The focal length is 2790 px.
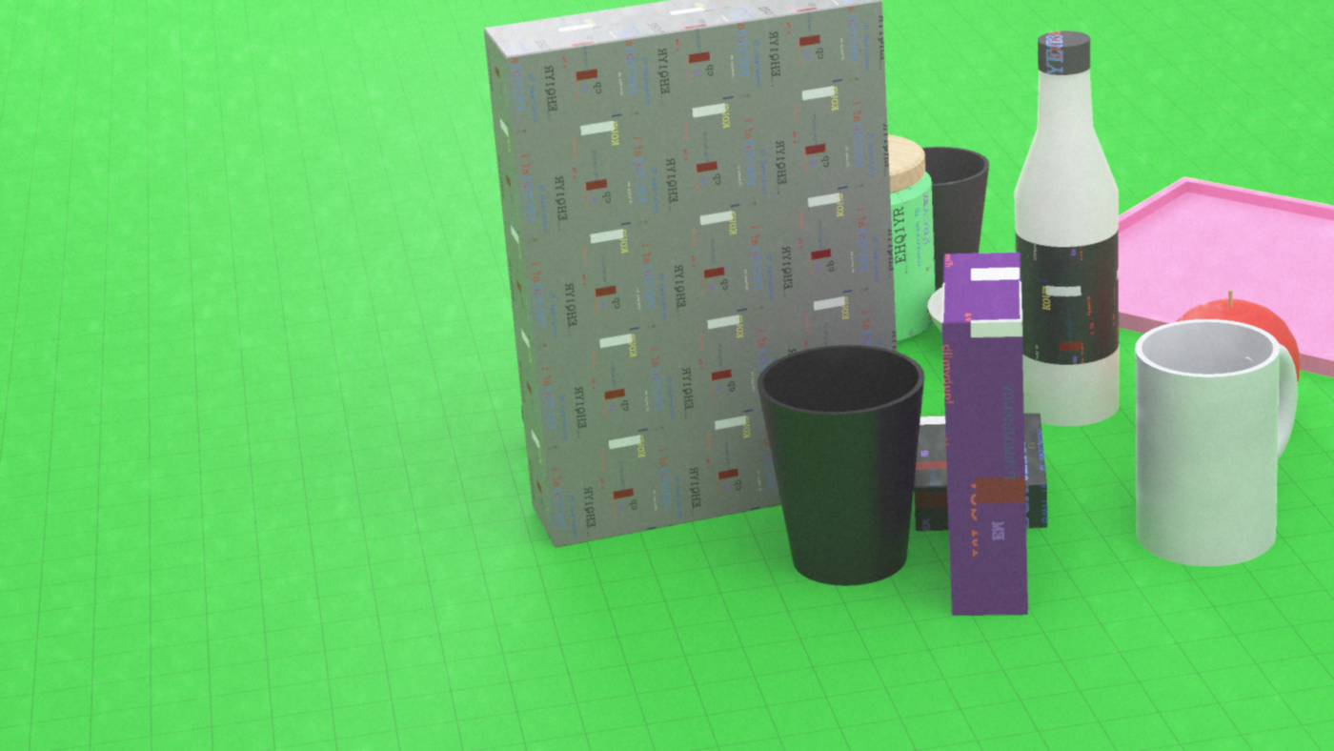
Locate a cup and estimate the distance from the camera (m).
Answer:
(844, 457), 1.459 m

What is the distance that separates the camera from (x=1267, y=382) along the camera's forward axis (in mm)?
1461

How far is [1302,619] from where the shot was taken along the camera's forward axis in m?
1.43

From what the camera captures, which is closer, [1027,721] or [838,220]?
[1027,721]

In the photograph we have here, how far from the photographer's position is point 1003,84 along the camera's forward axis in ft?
7.37

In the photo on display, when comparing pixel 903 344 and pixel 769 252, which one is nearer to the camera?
pixel 769 252

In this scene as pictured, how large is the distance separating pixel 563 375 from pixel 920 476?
0.21 m

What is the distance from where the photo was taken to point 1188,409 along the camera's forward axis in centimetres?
145.9

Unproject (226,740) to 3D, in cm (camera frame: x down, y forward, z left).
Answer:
(18.3, 140.1, 22.1)

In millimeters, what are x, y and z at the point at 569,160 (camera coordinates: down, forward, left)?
(-114, 1479, 52)

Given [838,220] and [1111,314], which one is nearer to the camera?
[838,220]

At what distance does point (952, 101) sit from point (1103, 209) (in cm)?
61.8

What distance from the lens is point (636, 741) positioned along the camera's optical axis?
1.37 meters

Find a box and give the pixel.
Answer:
[984, 433]

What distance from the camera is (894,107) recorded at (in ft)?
7.27

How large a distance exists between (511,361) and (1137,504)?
467 millimetres

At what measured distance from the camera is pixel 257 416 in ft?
5.77

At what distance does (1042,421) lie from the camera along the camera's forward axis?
1668 millimetres

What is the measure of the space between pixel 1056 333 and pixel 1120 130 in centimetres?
52.9
